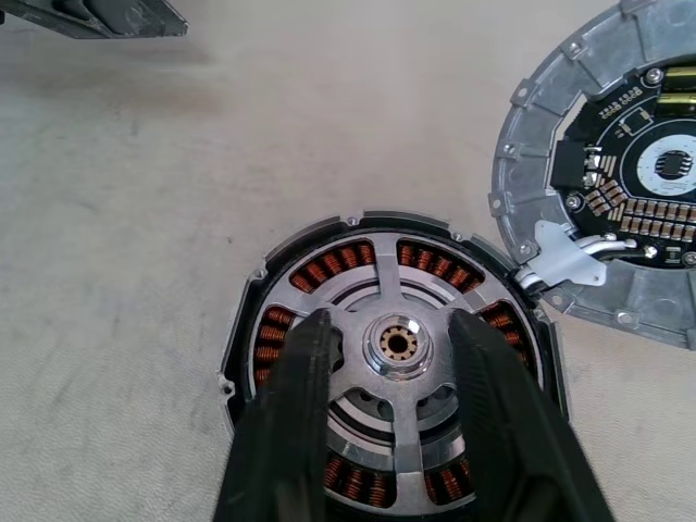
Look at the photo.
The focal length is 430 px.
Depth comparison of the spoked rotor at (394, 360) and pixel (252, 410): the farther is the spoked rotor at (394, 360).
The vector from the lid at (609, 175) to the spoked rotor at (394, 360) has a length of 0.070 m.
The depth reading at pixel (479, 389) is 0.074 m.
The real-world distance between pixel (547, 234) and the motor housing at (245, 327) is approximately 0.080 m.
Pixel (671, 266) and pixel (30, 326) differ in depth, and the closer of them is pixel (671, 266).
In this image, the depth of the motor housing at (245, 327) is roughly 0.102 m.
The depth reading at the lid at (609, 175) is 0.105 m.
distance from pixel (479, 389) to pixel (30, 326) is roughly 0.133 m
